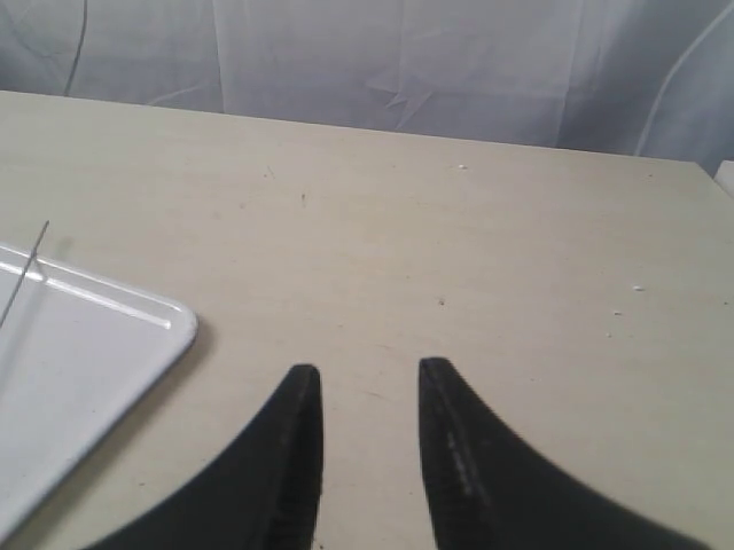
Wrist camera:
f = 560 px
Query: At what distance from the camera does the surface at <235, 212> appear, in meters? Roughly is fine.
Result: 0.52 meters
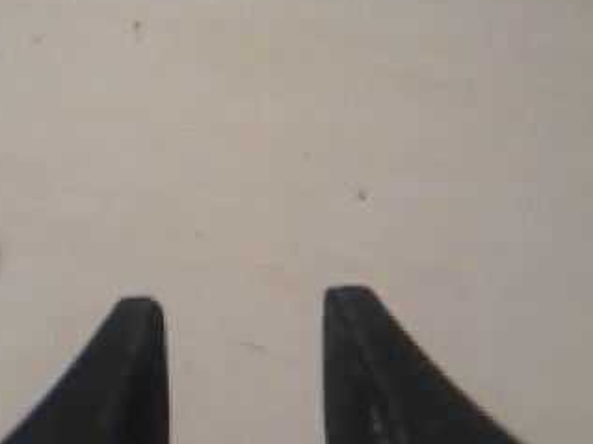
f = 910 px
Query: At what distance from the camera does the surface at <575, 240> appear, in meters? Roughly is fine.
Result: 0.43 meters
